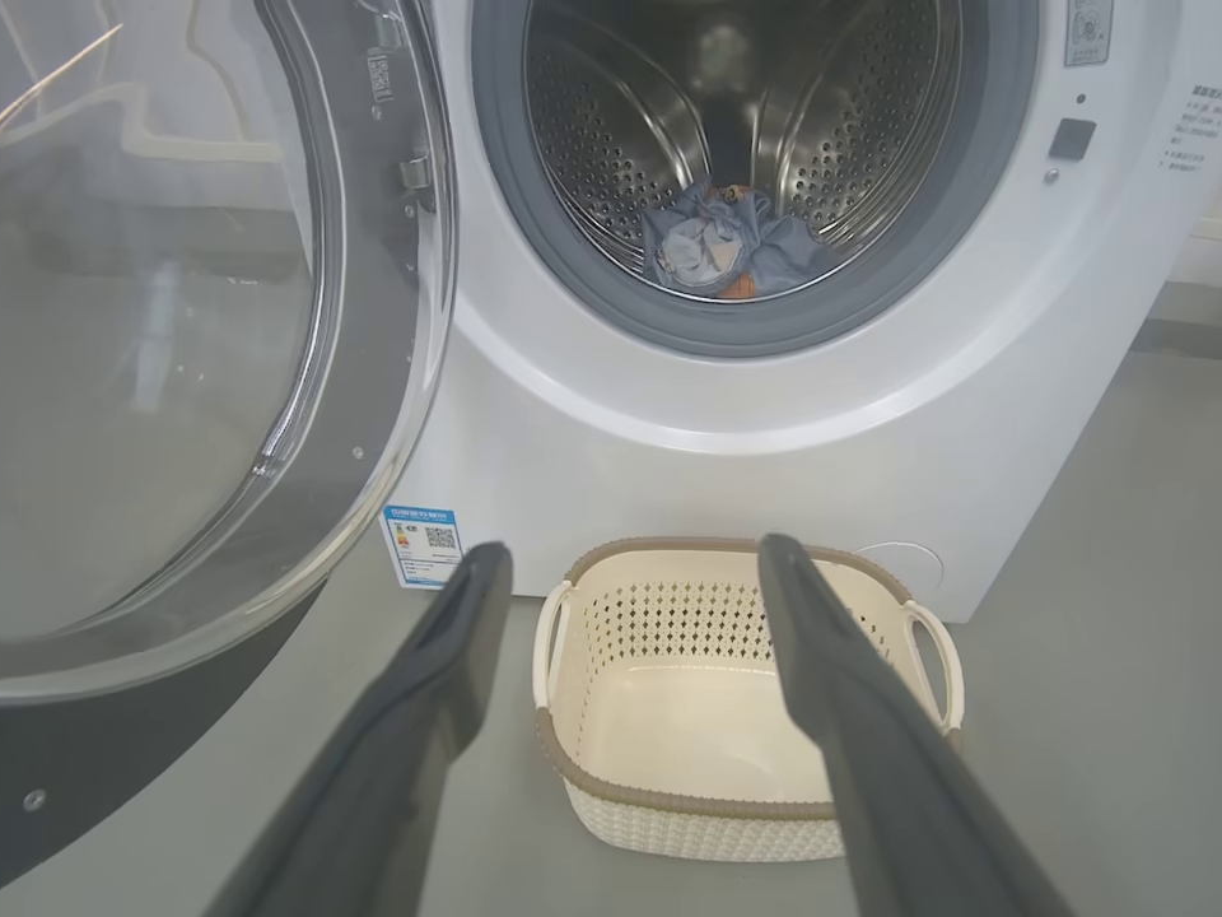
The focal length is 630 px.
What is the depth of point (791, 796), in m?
0.494
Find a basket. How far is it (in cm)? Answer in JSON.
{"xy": [684, 755], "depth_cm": 52.4}
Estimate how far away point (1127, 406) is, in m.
0.970
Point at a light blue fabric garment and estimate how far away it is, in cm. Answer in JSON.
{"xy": [712, 237], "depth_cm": 53.9}
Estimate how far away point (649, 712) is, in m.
0.554
